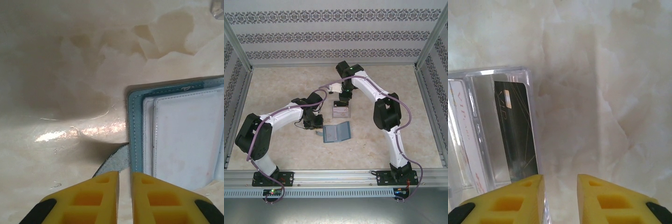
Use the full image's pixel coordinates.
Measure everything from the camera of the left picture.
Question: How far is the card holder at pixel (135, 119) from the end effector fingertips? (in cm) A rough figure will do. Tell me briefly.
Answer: Around 5 cm to the card holder at pixel (135, 119).

